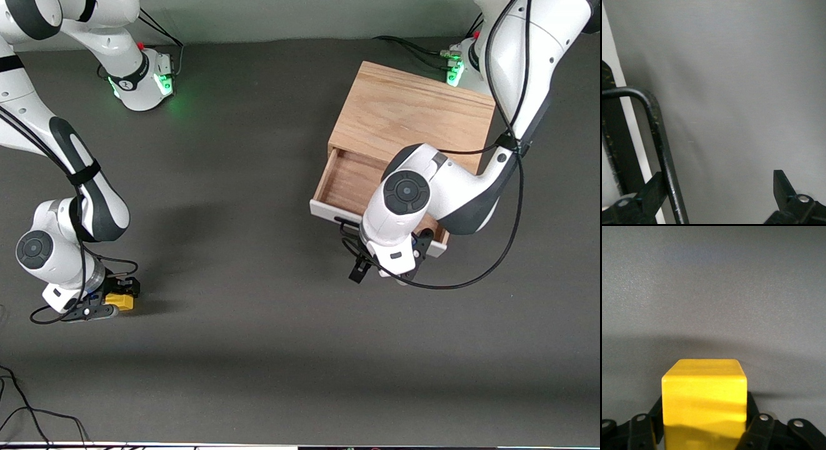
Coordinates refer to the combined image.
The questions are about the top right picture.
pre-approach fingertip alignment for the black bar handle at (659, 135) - left 4.6 centimeters and up 4.8 centimeters
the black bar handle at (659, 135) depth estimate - 13.9 centimeters
